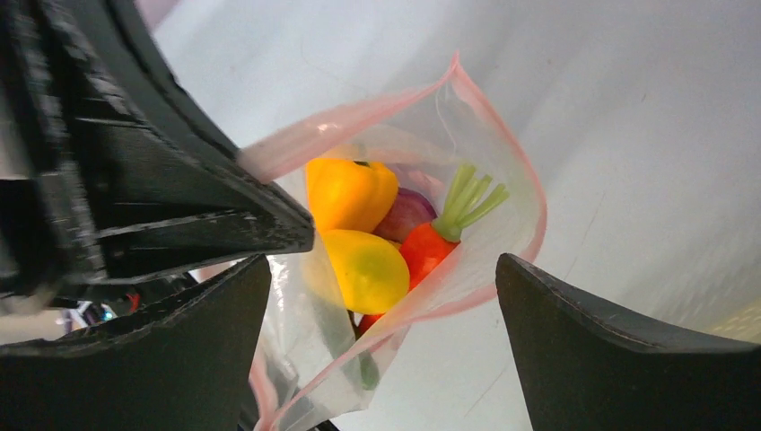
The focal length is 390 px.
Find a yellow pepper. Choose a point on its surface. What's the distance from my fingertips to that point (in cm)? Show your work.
Where the fingertips would meet: pixel (382, 261), depth ≈ 14.9 cm
Yellow pepper: pixel (353, 188), depth ≈ 29.7 cm
Forward = object depth - fingertip depth = 29.7 - 14.9 = 14.8 cm
Right of the fingertips ≈ -2.3 cm
Down from the fingertips ≈ -3.9 cm
Distance = √(forward² + right² + down²) = √(14.8² + (-2.3)² + (-3.9)²) = 15.5 cm
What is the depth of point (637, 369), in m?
0.066
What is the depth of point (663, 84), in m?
0.401
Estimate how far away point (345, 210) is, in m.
0.298
